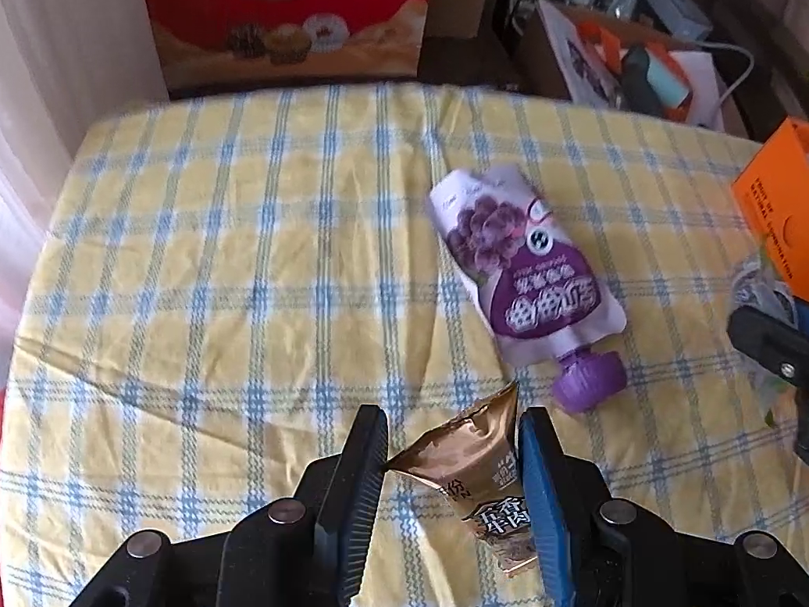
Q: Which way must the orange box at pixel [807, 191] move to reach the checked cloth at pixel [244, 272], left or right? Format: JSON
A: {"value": "left"}
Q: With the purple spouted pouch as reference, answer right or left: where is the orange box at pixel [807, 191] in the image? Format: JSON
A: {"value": "right"}
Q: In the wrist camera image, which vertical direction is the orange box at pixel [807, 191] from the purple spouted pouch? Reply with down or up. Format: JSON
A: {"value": "up"}
